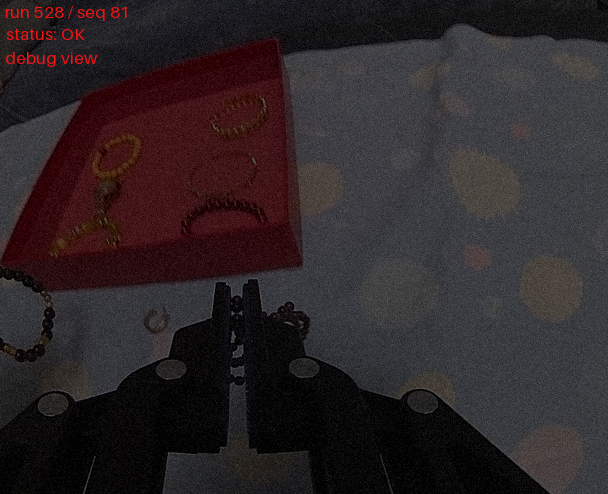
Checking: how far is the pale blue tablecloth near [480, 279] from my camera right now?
21.4cm.

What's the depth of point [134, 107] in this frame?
38.9cm.

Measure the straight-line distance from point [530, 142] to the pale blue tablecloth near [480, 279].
14.0cm.

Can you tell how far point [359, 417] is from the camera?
7.0cm.

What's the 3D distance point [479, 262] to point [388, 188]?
8.8cm.

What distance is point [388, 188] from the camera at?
27.1cm.

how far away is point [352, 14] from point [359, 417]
89.5cm.

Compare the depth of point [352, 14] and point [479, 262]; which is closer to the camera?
Point [479, 262].

